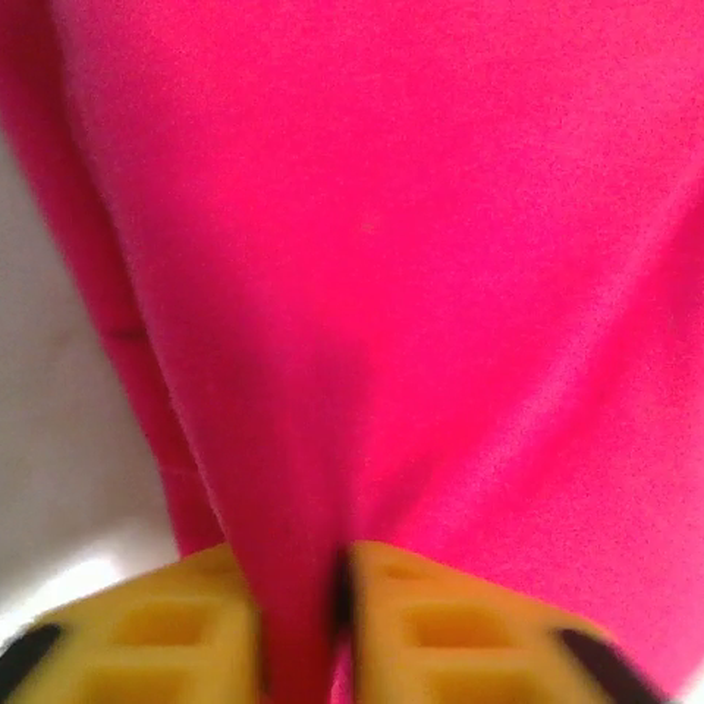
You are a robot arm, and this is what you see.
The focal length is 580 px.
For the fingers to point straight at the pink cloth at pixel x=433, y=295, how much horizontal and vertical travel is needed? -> Right: 0.027 m; up: 0.027 m
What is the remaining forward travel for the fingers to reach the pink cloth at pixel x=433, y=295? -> Approximately 0.053 m
